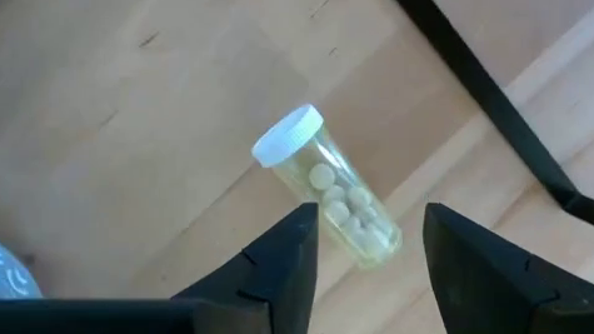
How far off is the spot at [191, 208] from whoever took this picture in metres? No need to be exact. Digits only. 0.17
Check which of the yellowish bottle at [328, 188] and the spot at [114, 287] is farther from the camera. spot at [114, 287]
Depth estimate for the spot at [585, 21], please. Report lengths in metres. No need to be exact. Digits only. 0.16
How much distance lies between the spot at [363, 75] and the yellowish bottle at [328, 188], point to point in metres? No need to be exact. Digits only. 0.05
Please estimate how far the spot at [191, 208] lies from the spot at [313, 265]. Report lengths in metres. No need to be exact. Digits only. 0.08
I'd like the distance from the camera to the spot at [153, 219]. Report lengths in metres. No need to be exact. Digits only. 0.17
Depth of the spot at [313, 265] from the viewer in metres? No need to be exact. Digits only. 0.10
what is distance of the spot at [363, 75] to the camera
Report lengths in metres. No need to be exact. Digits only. 0.16
